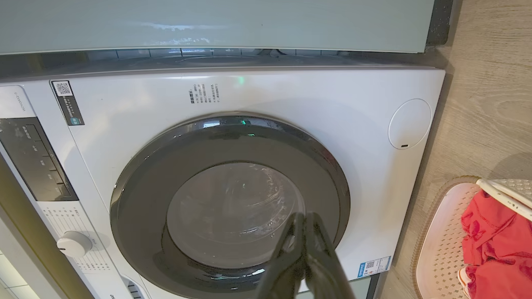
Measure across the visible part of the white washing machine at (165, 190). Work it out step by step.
True size ~ 80.5 cm
Edge pixels: (29, 197), (415, 178)
Size in pixels = sqrt((415 - 29)**2 + (197 - 178)**2) = 386 px
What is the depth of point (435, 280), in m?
0.500
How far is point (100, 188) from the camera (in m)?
0.448
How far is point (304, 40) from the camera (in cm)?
43.3
